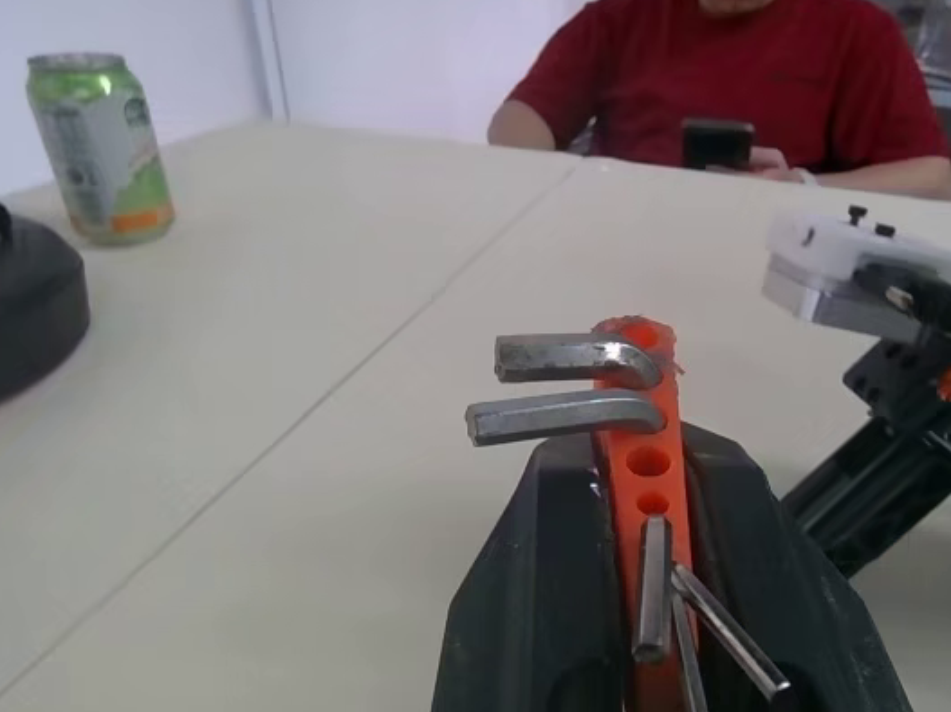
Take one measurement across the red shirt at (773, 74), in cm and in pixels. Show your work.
Real span ~ 50.7 cm
Endpoints: (534, 63), (922, 82)
Span in the image = sqrt((922 - 534)**2 + (82 - 63)**2) = 388 px
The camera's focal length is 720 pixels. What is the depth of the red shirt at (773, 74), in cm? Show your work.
Depth = focal length * real span / span in the image = 720 * 50.7 / 388 = 94.1 cm
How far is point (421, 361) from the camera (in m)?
0.358
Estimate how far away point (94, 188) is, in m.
0.432
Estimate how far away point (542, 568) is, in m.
0.065
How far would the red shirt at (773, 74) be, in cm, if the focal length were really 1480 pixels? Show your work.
Depth = focal length * real span / span in the image = 1480 * 50.7 / 388 = 193.4 cm
